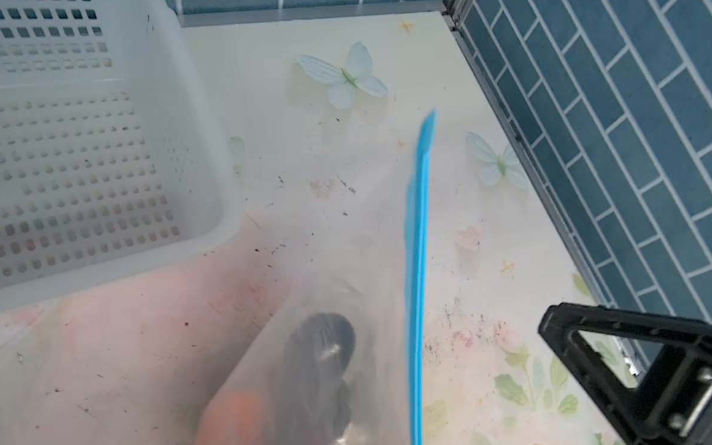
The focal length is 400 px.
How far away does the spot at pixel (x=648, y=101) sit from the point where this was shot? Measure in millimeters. approx. 491 mm
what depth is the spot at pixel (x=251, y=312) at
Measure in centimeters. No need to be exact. approx. 41 cm
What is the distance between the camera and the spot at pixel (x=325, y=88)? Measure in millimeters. approx. 555 mm
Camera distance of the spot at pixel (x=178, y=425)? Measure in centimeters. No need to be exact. approx. 36 cm
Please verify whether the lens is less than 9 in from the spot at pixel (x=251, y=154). no
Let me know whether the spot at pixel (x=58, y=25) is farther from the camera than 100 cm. no
